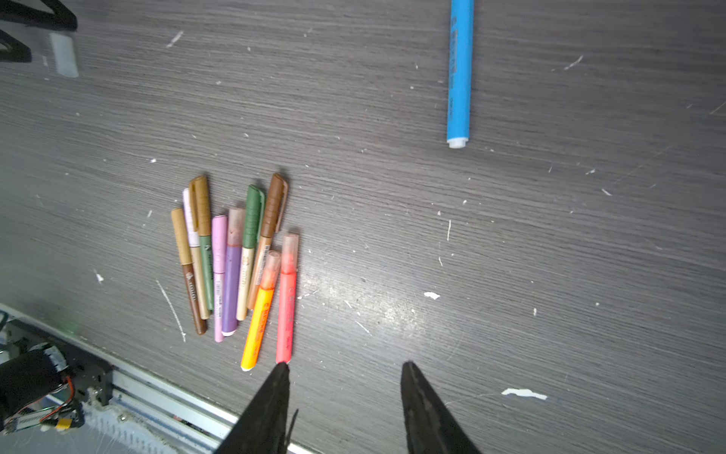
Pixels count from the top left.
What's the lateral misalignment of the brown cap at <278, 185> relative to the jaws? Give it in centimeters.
left 7.1 centimeters
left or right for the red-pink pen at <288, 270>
left
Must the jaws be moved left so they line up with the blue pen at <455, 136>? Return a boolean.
false
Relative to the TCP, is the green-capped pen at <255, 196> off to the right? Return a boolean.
false
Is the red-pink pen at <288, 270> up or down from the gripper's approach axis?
down
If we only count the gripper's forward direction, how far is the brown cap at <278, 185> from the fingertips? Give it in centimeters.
16.8 centimeters
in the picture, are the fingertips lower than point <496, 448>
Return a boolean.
false
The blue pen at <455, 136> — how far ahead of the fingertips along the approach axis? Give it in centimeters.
13.9 centimeters
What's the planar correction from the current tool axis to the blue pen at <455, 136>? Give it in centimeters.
right 7.7 centimeters; up 6.0 centimeters
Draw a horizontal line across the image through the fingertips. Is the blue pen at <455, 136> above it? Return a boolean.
true
